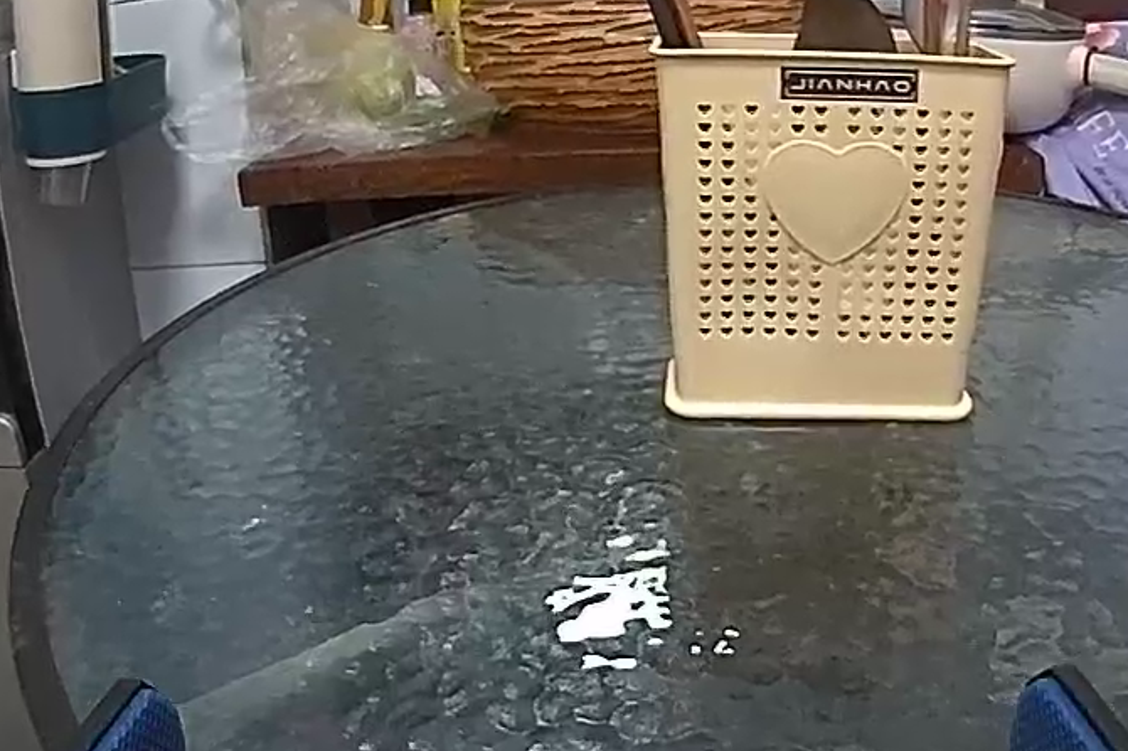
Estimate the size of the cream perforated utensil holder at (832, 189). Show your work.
True span ≈ 13.0 cm
Edges: (667, 226), (989, 226)
Span in pixels = 989 - 667 = 322 px
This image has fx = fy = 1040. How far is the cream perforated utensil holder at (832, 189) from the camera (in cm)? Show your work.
Depth = focal length × true span / span in pixels = 1040 × 13.0 / 322 = 42.0 cm
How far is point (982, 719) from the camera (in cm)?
26.8
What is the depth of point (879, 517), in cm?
36.7
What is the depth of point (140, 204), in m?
1.040
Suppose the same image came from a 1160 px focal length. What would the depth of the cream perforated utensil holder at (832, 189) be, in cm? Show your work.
Depth = focal length × true span / span in pixels = 1160 × 13.0 / 322 = 46.8 cm
